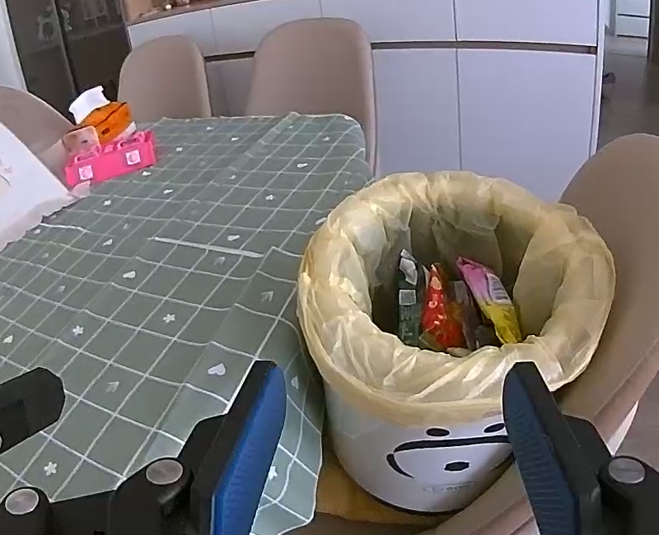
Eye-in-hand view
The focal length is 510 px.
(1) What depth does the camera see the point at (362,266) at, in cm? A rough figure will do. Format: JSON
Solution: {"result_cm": 42}
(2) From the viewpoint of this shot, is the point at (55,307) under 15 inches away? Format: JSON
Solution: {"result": false}
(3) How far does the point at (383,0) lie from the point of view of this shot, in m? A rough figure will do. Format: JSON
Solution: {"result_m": 1.33}
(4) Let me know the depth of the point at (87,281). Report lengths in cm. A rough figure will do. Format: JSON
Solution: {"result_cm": 57}
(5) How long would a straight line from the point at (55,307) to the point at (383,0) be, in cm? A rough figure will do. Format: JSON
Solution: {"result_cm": 124}
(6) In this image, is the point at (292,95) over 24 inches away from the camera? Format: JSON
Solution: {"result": true}
